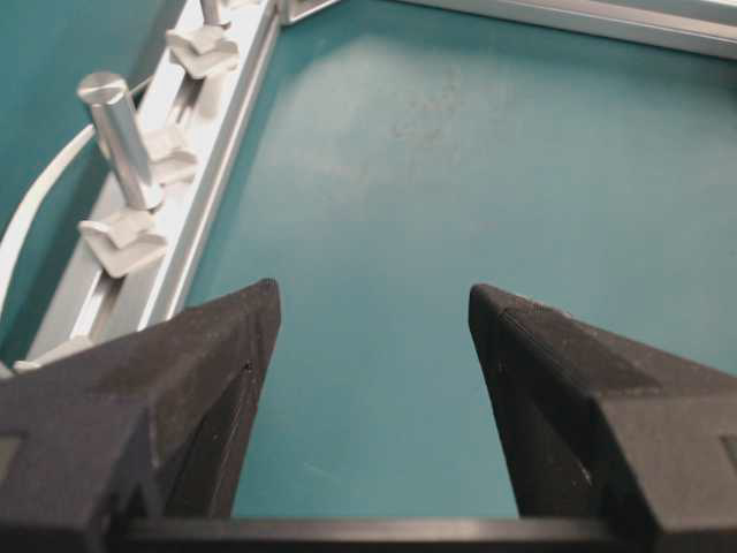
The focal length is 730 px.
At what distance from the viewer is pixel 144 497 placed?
0.09 m

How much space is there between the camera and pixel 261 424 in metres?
0.23

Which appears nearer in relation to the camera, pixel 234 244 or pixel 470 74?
pixel 234 244

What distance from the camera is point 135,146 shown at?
20.4 centimetres

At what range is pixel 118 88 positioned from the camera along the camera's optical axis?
188 millimetres

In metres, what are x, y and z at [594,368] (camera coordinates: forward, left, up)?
(0.105, -0.034, -0.014)

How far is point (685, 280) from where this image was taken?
260 mm

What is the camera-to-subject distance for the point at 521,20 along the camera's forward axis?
1.025ft

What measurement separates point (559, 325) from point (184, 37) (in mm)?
183

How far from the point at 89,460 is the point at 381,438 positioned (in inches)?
5.86

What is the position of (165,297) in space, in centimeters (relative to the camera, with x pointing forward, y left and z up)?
(22.5, 5.8, -0.8)

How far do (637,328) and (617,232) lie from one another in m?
0.04

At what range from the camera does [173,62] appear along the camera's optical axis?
0.26 meters

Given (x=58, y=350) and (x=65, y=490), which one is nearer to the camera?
(x=65, y=490)

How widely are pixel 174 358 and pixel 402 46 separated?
23.1 centimetres

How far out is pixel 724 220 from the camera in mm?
272

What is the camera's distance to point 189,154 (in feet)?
0.76

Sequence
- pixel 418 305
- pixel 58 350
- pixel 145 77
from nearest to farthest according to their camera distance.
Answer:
1. pixel 58 350
2. pixel 418 305
3. pixel 145 77

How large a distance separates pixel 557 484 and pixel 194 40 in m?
0.20

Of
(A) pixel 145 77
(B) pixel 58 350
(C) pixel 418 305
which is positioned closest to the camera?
(B) pixel 58 350

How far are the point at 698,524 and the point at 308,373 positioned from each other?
0.569 feet

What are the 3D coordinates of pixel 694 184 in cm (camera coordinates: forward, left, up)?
(27.9, -13.0, 3.3)

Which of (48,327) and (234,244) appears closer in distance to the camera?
(48,327)
